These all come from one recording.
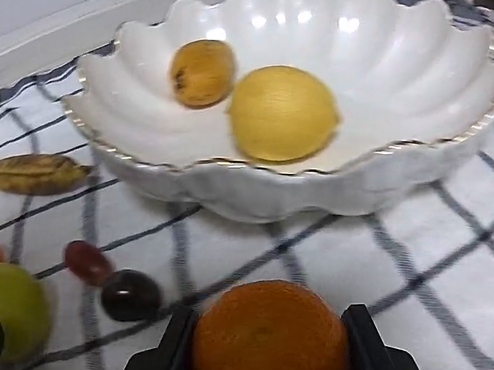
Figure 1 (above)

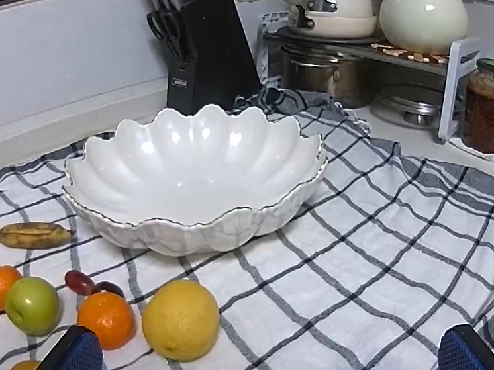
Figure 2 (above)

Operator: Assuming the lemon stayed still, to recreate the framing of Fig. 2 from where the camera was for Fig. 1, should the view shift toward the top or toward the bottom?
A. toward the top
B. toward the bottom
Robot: A. toward the top
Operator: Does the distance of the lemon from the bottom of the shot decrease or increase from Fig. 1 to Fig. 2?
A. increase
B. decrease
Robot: B. decrease
